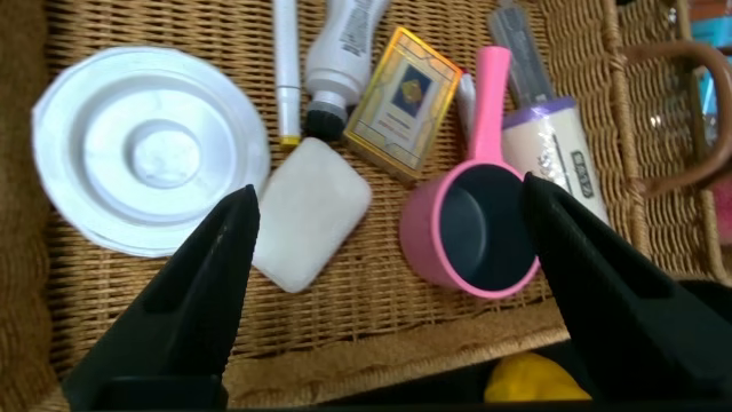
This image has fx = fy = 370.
So in this shot, is the white soap bar right or left of the pink mug? Answer: left
Does the white soap bar have a width below 10 cm? Return a boolean. Answer: True
